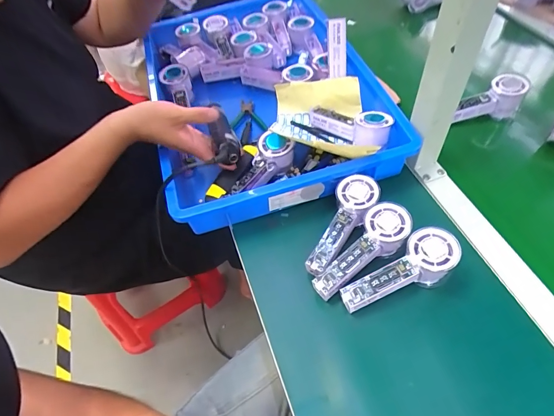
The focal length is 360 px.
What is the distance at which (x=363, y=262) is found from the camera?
456 millimetres

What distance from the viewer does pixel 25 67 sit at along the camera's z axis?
0.531 meters

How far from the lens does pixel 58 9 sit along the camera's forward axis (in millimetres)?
666

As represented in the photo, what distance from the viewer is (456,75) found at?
445mm

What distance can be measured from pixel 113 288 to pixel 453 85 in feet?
2.516

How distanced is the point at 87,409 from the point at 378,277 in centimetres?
34.2

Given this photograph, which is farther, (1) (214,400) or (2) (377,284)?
(1) (214,400)

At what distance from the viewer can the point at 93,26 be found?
2.657 feet

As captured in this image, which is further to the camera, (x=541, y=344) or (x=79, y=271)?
(x=79, y=271)

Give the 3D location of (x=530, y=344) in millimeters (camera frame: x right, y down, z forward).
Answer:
(295, 159, 418)

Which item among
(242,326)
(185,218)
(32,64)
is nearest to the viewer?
(185,218)

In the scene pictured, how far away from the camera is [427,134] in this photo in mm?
525

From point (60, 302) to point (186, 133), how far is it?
1.242 meters

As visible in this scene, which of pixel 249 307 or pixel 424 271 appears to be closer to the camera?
pixel 424 271

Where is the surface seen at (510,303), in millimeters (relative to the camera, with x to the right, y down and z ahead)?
(287, 117, 443)

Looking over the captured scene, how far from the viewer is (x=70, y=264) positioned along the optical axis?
2.468ft

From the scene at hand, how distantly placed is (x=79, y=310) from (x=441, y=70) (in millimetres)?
1502

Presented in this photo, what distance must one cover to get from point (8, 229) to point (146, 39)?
513 mm

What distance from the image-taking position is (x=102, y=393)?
0.384m

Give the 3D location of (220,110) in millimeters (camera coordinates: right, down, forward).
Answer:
(-100, -173, 642)

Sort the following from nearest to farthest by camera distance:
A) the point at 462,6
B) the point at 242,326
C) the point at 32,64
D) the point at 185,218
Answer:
1. the point at 462,6
2. the point at 185,218
3. the point at 32,64
4. the point at 242,326

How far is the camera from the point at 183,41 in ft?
2.658

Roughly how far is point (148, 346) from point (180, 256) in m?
0.623
